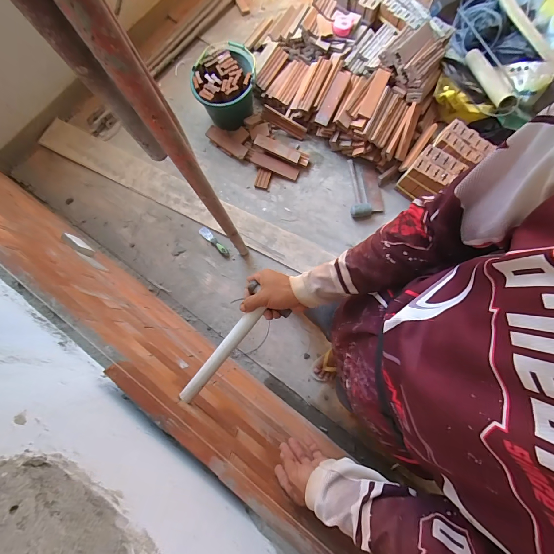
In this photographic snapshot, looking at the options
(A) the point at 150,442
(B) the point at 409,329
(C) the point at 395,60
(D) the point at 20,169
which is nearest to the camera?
(B) the point at 409,329

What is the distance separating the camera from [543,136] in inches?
9.33

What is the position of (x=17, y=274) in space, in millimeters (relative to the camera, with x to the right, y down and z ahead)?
(-469, -5, 541)

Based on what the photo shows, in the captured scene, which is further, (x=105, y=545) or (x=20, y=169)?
(x=20, y=169)

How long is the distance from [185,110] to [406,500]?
1780 millimetres

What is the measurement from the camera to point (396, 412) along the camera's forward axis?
0.36m

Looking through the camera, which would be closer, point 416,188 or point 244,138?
point 416,188

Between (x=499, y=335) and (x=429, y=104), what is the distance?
1.51 metres

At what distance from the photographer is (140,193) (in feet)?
4.72

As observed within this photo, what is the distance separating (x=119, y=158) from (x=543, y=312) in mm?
1653

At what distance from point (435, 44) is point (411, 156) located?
1.553ft

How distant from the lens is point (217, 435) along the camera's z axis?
19.96 inches

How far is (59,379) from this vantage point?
406mm

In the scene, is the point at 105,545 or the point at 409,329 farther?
the point at 409,329

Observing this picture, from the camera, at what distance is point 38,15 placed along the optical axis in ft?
1.04

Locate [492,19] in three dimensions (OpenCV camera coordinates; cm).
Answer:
(99.3, -118.7, 138.0)

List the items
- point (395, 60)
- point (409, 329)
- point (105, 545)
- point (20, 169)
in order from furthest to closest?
point (20, 169)
point (395, 60)
point (409, 329)
point (105, 545)

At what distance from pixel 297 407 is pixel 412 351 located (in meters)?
1.04

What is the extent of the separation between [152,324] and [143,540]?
62.8cm

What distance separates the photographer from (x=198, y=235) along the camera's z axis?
4.591 ft

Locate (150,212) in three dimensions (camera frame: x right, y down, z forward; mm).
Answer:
(-596, -303, 1404)

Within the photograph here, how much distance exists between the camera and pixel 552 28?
4.555 ft

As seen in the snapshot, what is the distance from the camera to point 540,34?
1396 mm
